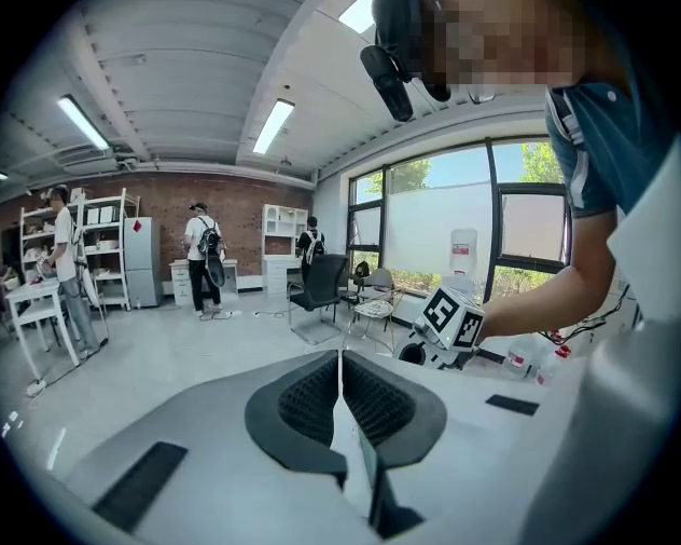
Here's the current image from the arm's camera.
Question: So how far away from us is pixel (311,288) in this picture (meters)? Format: JSON
Answer: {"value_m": 1.63}

Question: Taking depth into account, what's the distance between pixel (311,288) and pixel (372,338) (meters)? Format: JSON
Answer: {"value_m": 0.95}

Question: Estimate how far from the lens pixel (367,310) is. Use meters. Format: JSON
Answer: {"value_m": 1.46}

Question: how far away is pixel (343,226) from the camera in this shot
Use meters. Format: JSON
Answer: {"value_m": 3.27}

Question: What's nearer the camera in this picture, pixel (372,338) or pixel (364,209)? Format: JSON
Answer: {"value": "pixel (372,338)"}

Question: Where along the depth axis is pixel (362,140), counting from the camera (meters)? Format: JSON
Answer: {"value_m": 2.23}

Question: Is pixel (440,273) less than 4 m away from where the picture was taken? Format: JSON
Answer: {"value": true}

